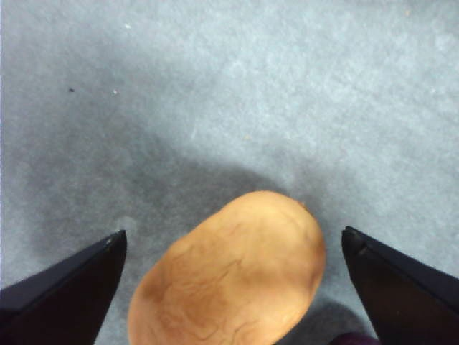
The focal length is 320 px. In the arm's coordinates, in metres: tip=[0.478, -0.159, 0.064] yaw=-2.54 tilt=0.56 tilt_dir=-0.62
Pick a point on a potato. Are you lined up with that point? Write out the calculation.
Potato: pixel (233, 277)
Spot straight below the gripper: (234, 239)
Offset right in the picture: about 0.004 m
Offset up in the picture: about -0.012 m
Picture right, in the arm's axes = (cos(yaw), sin(yaw)) = (cos(-2.54), sin(-2.54)) = (-0.824, -0.566)
Picture up, in the arm's axes = (-sin(yaw), cos(yaw)) = (0.566, -0.824)
Move = offset right * picture right + offset up * picture up = 0.004 * (-0.824, -0.566) + (-0.012) * (0.566, -0.824) = (-0.010, 0.008) m
Target = tip + move = (0.478, -0.159) + (-0.010, 0.008) = (0.468, -0.151) m
Distance to move = sqrt((-0.010)^2 + 0.008^2) = 0.013 m
Lined up (within 0.02 m)? 0.013 < 0.02, so yes
